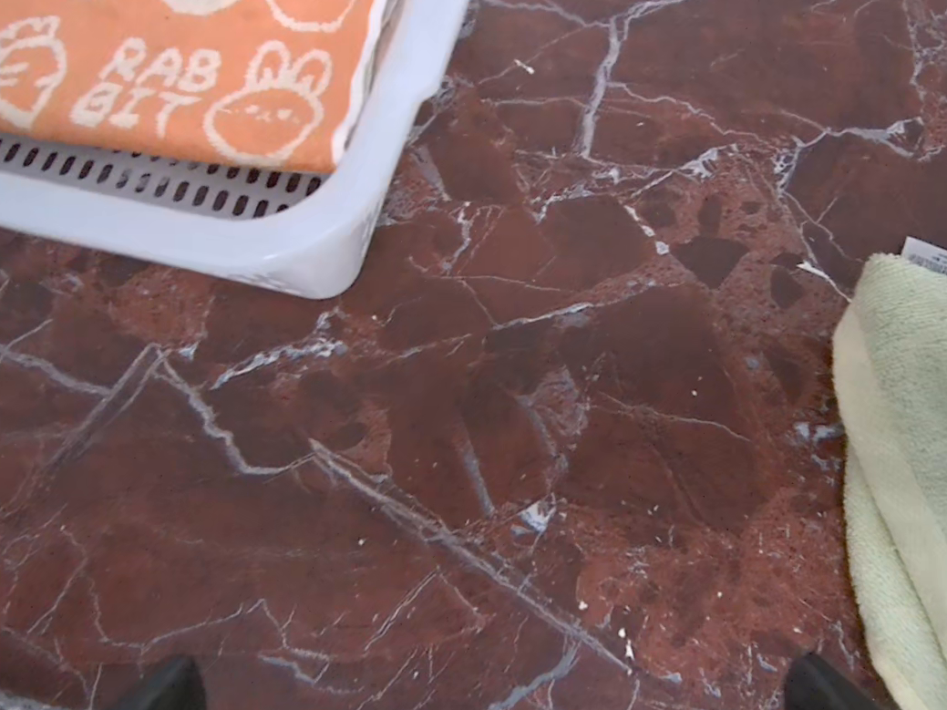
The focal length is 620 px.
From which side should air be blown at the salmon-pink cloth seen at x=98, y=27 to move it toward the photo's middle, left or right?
left
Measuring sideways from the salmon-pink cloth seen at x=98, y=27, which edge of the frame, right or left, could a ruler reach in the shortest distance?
left
